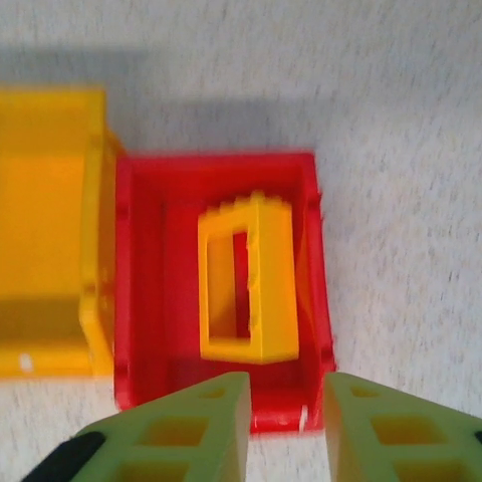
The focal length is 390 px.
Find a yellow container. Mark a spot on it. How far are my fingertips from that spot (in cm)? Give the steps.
Where the fingertips would meet: at (286, 391), depth ≈ 9.3 cm
Yellow container: at (36, 150), depth ≈ 29.0 cm
Forward = object depth - fingertip depth = 29.0 - 9.3 = 19.7 cm
Right of the fingertips ≈ -18.3 cm
Down from the fingertips ≈ -10.5 cm
Total distance = sqrt(forward^2 + right^2 + down^2) = sqrt(19.7^2 + (-18.3)^2 + (-10.5)^2) = 28.9 cm
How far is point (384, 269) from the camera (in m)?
0.315
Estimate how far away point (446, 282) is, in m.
0.317
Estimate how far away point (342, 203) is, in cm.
32.1
